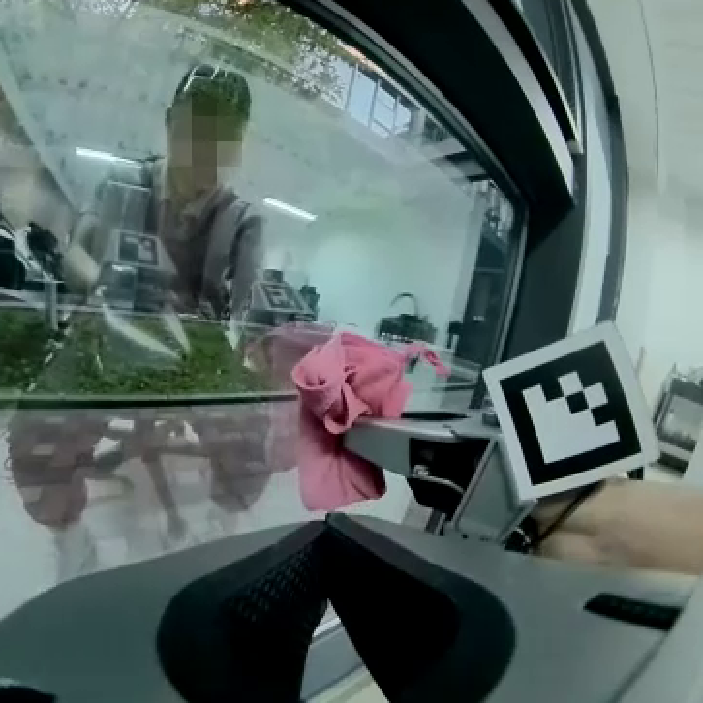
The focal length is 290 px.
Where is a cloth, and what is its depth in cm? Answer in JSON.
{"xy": [347, 401], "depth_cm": 19.6}
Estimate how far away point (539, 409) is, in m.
0.11
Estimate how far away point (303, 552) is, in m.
0.08
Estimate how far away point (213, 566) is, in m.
0.07
